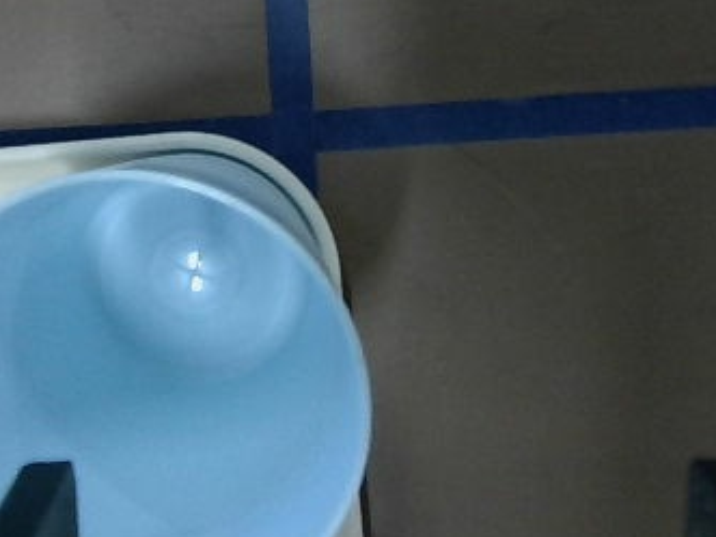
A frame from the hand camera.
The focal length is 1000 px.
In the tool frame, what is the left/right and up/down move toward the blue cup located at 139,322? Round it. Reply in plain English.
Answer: Roughly 6 centimeters left and 0 centimeters up.
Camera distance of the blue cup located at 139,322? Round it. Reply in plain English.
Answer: The blue cup located at 139,322 sits about 24 centimeters away.
